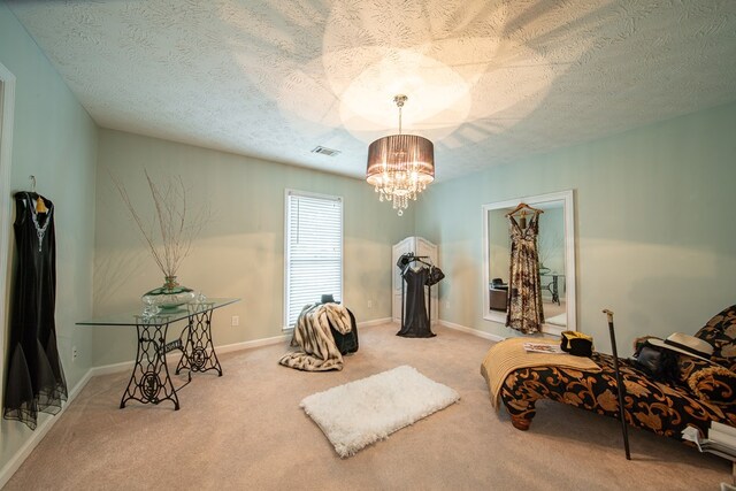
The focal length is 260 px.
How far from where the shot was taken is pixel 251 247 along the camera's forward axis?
142 inches

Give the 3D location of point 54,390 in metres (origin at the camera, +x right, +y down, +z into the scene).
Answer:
(-1.94, 0.90, 1.63)

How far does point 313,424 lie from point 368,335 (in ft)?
7.18

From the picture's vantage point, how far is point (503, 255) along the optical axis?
3941mm

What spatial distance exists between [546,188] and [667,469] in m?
2.86

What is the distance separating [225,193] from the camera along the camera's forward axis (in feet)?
11.3

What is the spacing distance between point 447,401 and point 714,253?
270cm

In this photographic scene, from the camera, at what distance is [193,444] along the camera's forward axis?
1.75 meters

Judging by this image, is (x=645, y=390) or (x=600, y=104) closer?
(x=645, y=390)

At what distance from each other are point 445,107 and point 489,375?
2.40m

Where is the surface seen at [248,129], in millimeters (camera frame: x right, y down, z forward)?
(-1276, -1245, 2822)

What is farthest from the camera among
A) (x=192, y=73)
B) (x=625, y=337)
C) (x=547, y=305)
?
(x=547, y=305)

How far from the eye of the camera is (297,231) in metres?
3.98

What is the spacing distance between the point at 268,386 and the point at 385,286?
8.96 feet

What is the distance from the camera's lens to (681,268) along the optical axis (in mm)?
2484

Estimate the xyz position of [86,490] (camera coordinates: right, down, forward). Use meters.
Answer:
(-1.51, 1.32, 1.42)

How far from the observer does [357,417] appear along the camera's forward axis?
6.49 feet

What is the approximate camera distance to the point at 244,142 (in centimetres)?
314

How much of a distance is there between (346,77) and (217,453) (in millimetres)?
2712

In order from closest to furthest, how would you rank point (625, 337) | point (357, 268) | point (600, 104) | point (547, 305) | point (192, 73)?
point (192, 73) < point (600, 104) < point (625, 337) < point (547, 305) < point (357, 268)

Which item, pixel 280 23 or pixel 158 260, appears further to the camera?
pixel 158 260

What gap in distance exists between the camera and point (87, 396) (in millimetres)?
2303

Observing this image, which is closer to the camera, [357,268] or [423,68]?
[423,68]
